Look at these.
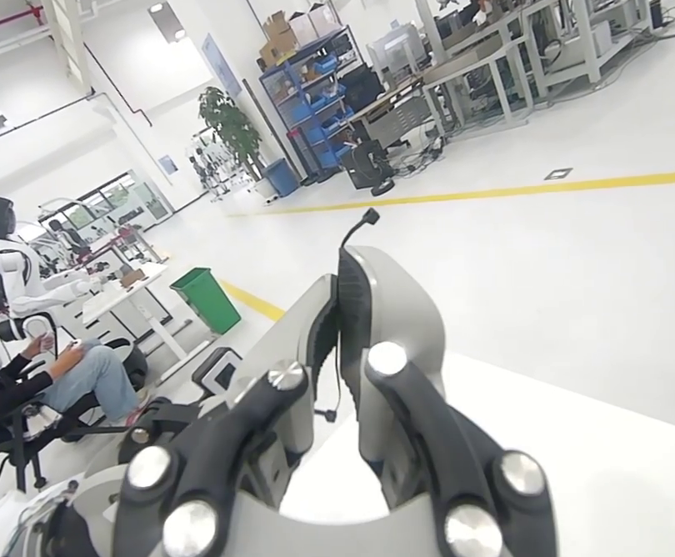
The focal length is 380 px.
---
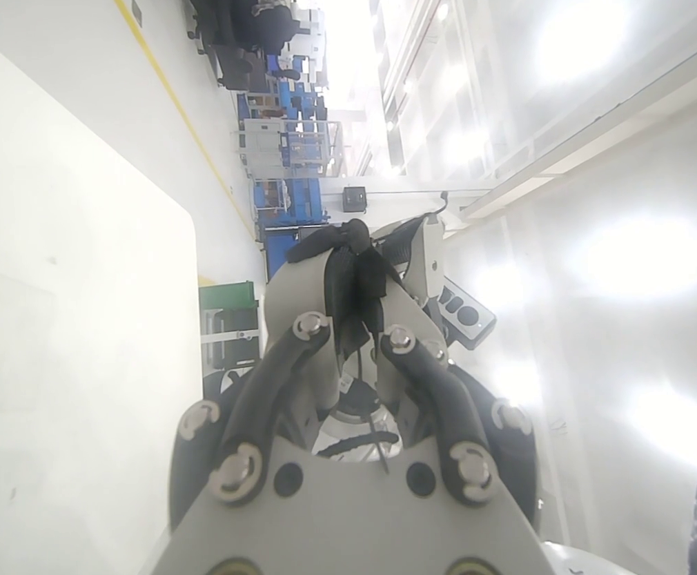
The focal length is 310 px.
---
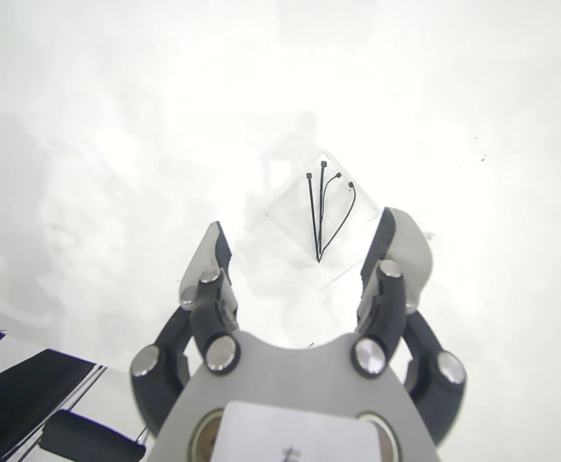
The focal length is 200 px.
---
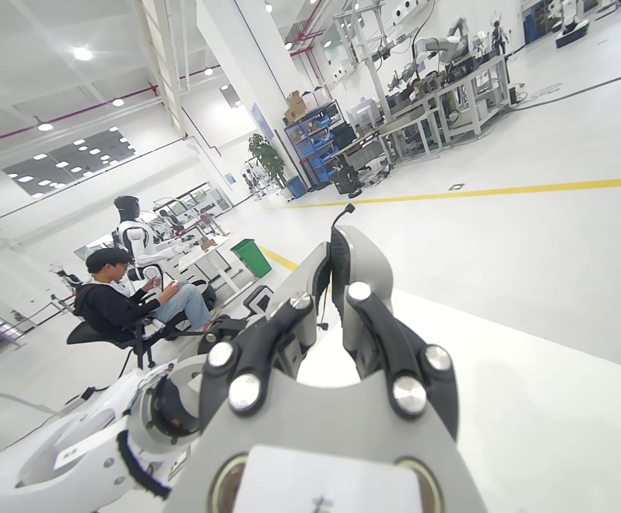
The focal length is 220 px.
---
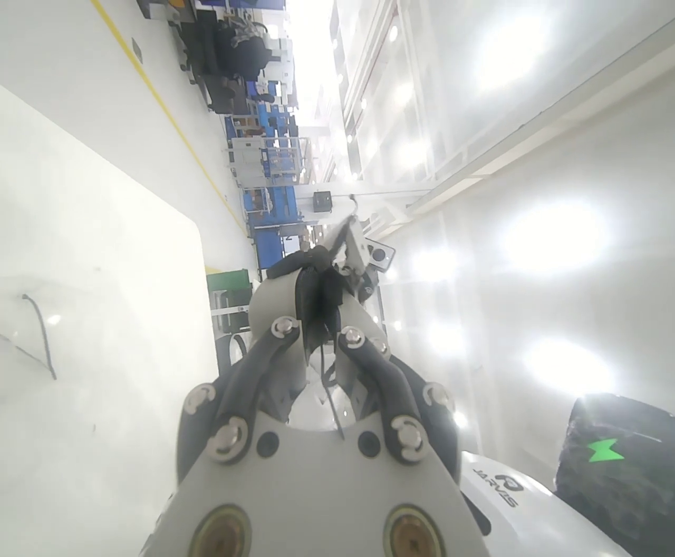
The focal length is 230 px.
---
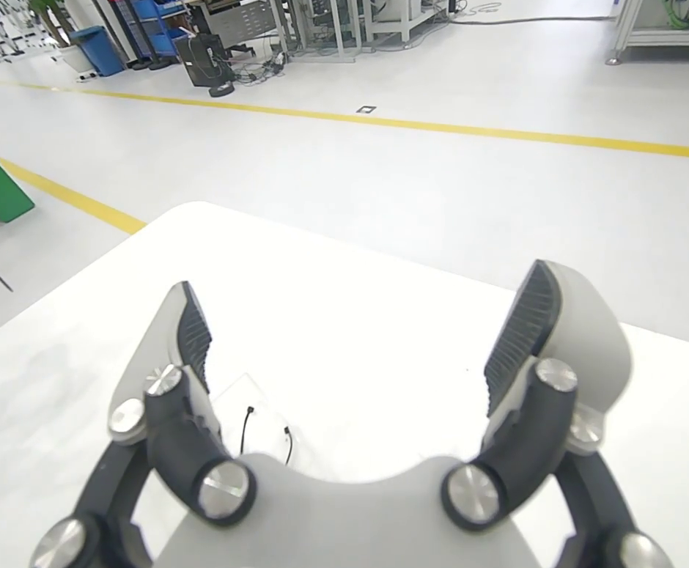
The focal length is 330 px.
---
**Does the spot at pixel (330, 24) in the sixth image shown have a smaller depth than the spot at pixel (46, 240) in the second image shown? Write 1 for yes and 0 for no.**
0

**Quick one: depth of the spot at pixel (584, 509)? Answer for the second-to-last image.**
Approx. 0.38 m

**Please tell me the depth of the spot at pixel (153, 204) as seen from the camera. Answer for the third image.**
Approx. 0.21 m

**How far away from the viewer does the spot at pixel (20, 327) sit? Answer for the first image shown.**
Approx. 2.18 m

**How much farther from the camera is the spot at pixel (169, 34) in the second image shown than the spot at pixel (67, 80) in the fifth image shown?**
1.21 m

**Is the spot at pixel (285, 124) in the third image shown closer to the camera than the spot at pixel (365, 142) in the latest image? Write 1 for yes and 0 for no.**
1

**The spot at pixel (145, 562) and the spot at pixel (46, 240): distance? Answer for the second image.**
Approx. 0.45 m

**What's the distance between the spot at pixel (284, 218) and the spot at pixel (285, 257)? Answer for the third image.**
Approx. 0.05 m

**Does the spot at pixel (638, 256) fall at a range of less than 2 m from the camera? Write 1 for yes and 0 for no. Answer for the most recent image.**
1

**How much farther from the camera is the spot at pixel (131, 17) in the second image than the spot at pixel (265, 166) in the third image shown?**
1.64 m

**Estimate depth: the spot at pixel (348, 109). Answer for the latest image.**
Approx. 2.33 m

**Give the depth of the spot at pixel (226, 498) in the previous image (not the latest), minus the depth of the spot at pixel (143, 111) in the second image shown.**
-1.94 m

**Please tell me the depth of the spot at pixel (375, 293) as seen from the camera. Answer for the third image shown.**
Approx. 0.07 m

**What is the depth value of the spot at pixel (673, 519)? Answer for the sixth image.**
Approx. 0.20 m

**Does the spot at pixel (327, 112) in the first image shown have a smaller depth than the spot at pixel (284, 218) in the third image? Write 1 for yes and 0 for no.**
0

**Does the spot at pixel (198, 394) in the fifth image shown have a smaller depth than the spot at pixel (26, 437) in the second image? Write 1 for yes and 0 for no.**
1

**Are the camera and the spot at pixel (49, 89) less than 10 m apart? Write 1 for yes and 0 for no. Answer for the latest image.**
1

